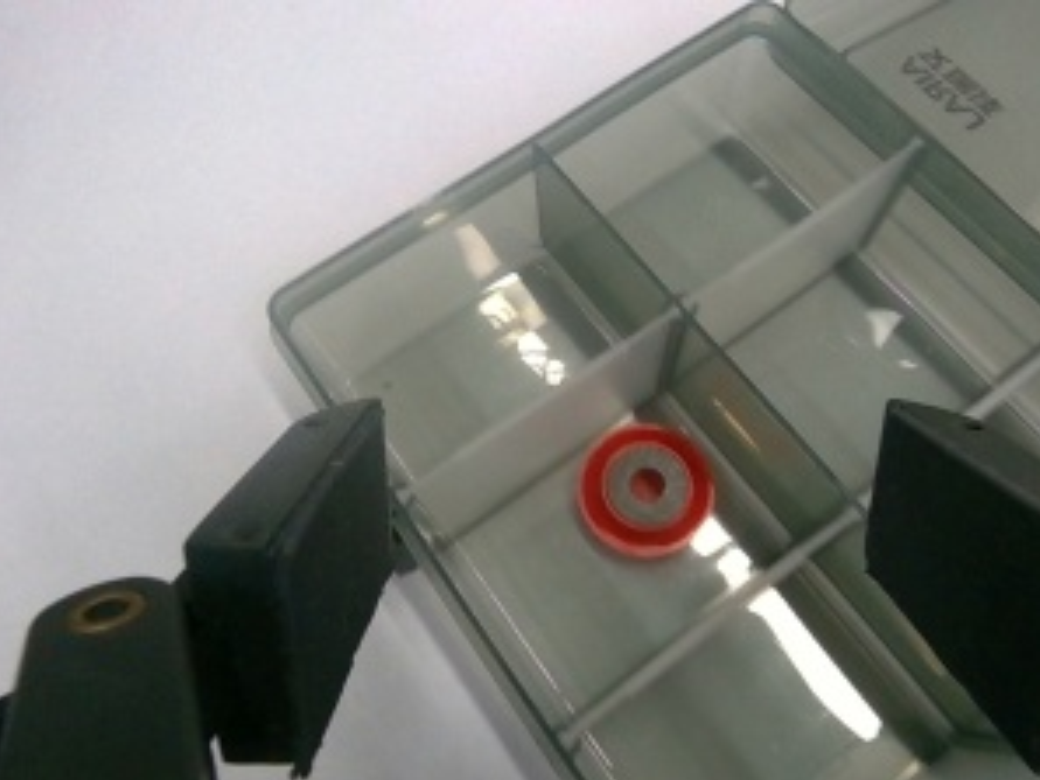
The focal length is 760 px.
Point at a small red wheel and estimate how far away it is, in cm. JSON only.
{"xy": [646, 494], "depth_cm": 16.7}
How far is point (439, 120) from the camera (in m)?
0.211
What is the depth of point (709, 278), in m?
0.191
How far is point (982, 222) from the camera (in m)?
0.155
